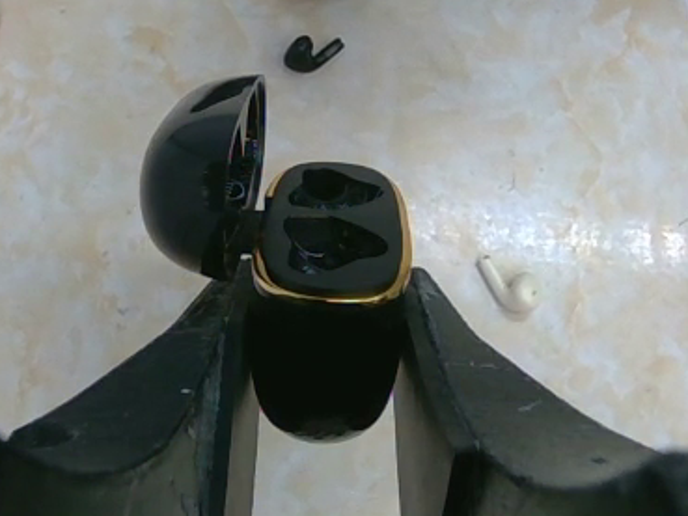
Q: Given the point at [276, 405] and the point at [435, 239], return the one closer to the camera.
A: the point at [276, 405]
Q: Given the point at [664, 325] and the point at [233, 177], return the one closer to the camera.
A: the point at [233, 177]
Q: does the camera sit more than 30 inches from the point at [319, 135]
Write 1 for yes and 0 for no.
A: 0
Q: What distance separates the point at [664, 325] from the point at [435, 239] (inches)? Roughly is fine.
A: approximately 4 inches
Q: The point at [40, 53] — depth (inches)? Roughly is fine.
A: approximately 15 inches
